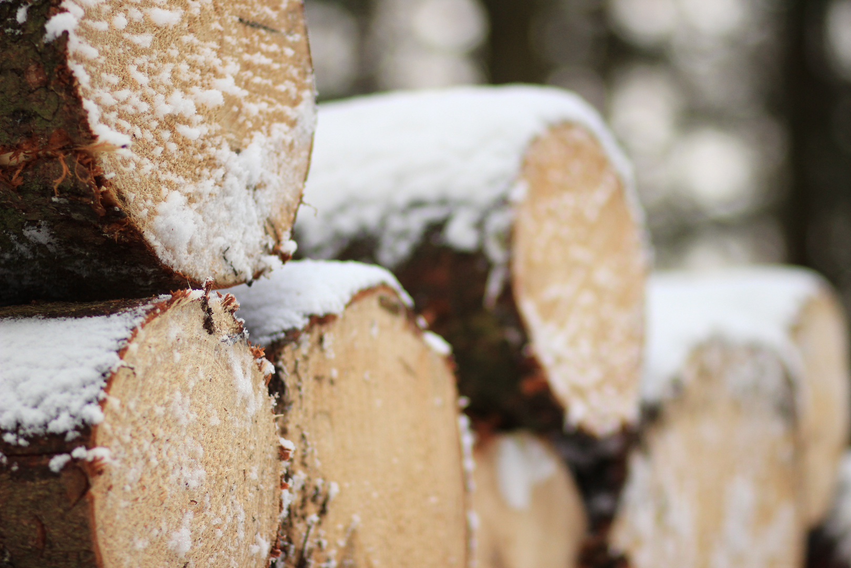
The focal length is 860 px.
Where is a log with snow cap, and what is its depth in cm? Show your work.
Pixel: (495, 239)
Edge pixels: (362, 99), (635, 415)
Size in pixels = √((635 - 362)² + (415 - 99)²) = 418 px
Real size ≈ 38.0 cm
Distance = focal length × real size / size in pixels = 860 × 38.0 / 418 = 78.2 cm
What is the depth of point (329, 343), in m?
0.56
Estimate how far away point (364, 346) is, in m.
0.59
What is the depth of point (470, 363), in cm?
76.5
